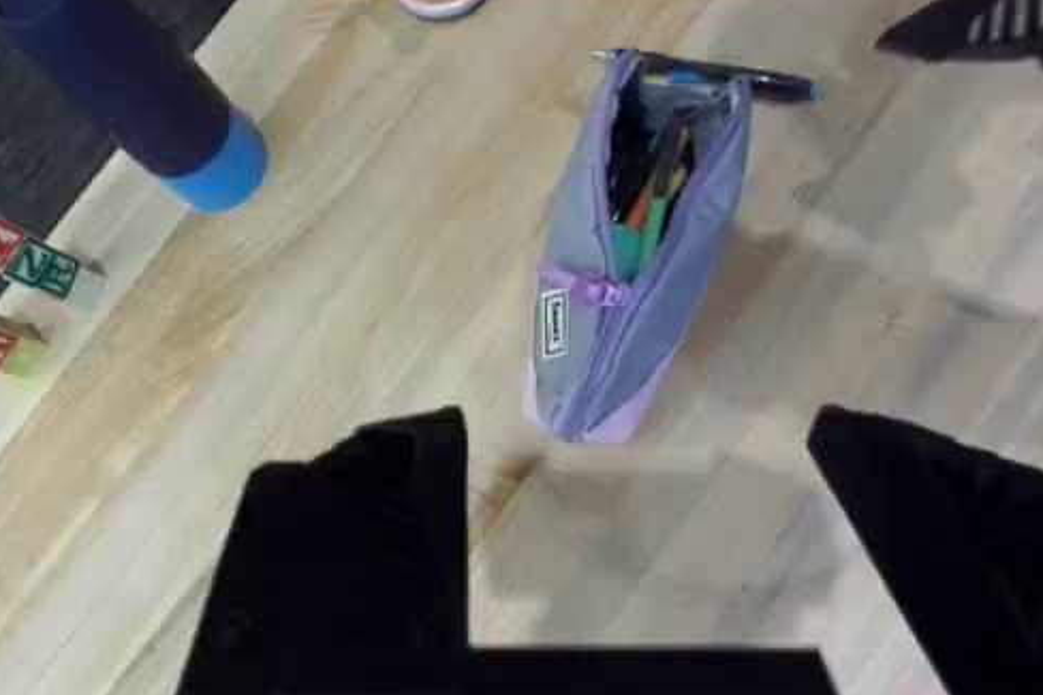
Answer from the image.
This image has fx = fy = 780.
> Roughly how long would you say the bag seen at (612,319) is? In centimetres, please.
Around 22.6 cm.
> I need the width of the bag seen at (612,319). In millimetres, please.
Around 96 mm.
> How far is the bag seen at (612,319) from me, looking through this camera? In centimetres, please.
Around 40.5 cm.
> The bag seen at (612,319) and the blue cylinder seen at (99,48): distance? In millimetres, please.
Around 310 mm.
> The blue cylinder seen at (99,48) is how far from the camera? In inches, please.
Around 16.4 in.
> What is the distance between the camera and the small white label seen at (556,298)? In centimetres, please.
Around 44.7 cm.
